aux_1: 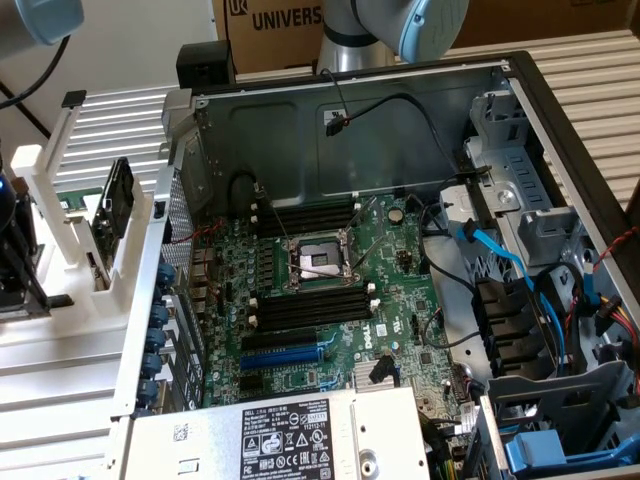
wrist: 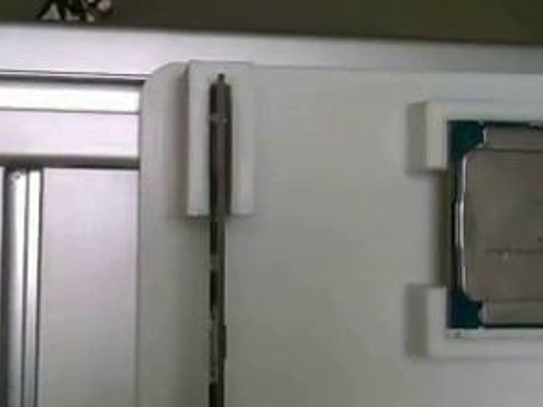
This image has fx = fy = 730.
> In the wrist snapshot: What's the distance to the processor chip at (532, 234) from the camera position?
7.5in.
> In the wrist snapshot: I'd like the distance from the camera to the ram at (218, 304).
7.0in.
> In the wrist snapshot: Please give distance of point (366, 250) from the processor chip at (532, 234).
1.6in.
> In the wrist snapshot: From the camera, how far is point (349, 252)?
7.6in.
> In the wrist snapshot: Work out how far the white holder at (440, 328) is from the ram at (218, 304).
2.2in.
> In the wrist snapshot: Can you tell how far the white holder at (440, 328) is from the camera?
7.4in.
